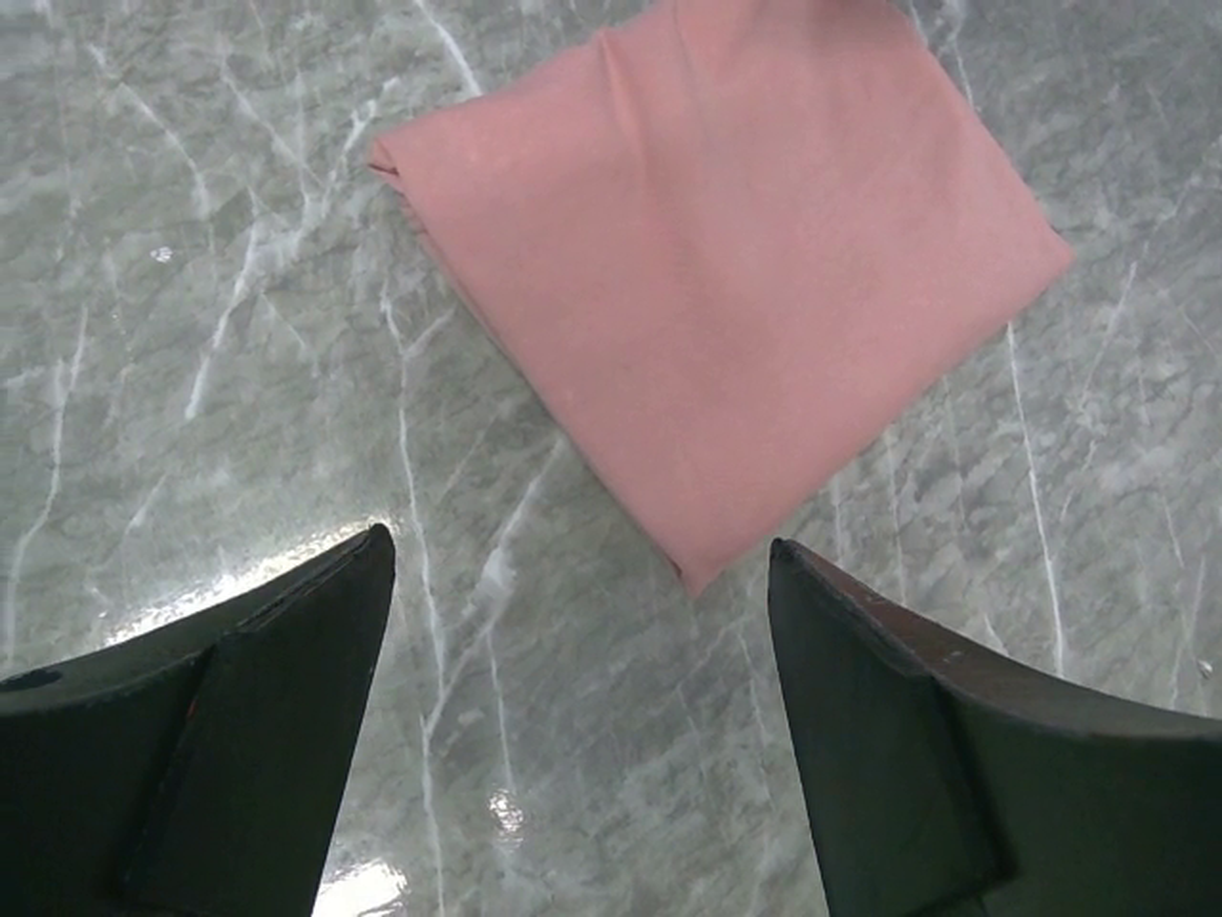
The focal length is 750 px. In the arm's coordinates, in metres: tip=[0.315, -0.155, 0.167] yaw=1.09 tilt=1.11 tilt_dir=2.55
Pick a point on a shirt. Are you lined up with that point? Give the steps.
Shirt: pixel (726, 287)
Going straight down, the gripper lands at: (514, 591)
Gap right in the picture ≈ 0.085 m
Gap up in the picture ≈ 0.130 m
Picture right, in the arm's axes = (cos(yaw), sin(yaw)) = (cos(1.09), sin(1.09)) = (0.462, 0.887)
Picture up, in the arm's axes = (-sin(yaw), cos(yaw)) = (-0.887, 0.462)
Move = gap right * picture right + gap up * picture up = 0.085 * (0.462, 0.887) + 0.130 * (-0.887, 0.462) = (-0.076, 0.135) m
Target = tip + move = (0.315, -0.155) + (-0.076, 0.135) = (0.239, -0.020) m
Length of the move = sqrt((-0.076)^2 + 0.135^2) = 0.155 m
Lined up (within 0.02 m)? 0.155 >= 0.02, so no
